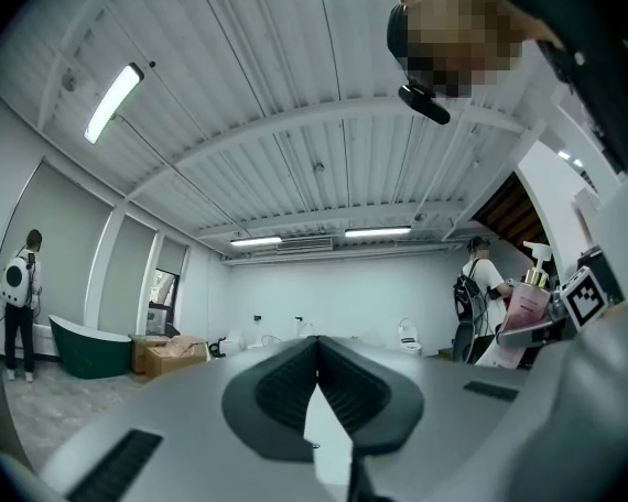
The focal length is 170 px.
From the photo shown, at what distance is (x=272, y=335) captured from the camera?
3828mm

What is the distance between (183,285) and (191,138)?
10.243 feet

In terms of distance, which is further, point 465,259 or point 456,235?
point 465,259

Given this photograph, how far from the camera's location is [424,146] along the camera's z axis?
1574 mm

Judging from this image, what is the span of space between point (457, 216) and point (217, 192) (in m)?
4.32

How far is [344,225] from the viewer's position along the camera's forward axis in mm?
3314

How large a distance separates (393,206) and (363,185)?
2.370 ft

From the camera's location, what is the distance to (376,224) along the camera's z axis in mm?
3232

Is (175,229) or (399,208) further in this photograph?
(175,229)

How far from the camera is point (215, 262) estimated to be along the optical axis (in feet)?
13.85

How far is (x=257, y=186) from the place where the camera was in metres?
2.29

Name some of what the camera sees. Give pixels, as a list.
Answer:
- backpack [19,302]
- green tub [89,359]

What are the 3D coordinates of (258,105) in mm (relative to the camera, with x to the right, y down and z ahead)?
(-516, -1368, 1225)

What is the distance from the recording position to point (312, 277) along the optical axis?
4139 mm

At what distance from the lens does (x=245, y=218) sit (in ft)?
10.13

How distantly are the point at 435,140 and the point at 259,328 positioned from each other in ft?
16.39

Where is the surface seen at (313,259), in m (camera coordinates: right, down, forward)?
(-0.014, 0.216, 4.302)

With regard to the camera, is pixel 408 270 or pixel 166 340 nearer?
pixel 166 340
